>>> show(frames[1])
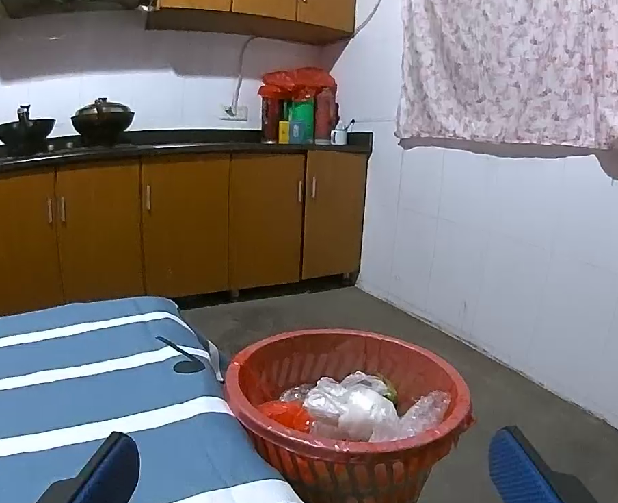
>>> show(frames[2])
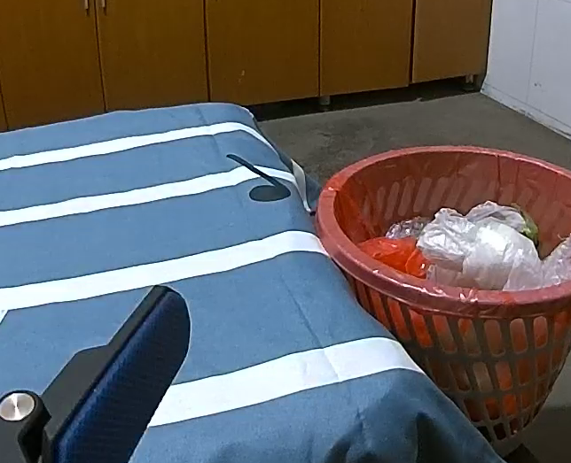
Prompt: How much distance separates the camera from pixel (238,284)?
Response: Looks like 1.3 feet.

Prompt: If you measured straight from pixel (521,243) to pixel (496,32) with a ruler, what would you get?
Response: That's roughly 6.2 feet.

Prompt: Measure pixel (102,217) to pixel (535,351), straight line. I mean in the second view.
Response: Approximately 1.3 feet.

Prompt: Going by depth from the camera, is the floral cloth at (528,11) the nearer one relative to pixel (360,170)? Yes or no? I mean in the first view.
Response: yes

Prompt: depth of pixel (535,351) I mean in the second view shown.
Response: About 1.3 feet.

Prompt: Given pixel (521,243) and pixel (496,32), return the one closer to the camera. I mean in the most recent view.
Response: That's pixel (521,243).

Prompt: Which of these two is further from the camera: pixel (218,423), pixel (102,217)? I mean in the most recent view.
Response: pixel (102,217)

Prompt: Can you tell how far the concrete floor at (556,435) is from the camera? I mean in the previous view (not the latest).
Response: About 3.4 feet from the camera.

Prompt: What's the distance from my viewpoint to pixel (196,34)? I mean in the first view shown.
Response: Somewhere near 7.0 feet.

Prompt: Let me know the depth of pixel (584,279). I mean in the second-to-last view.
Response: Pixel (584,279) sits about 3.9 feet away.

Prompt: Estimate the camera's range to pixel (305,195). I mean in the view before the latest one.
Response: Somewhere near 6.8 feet.

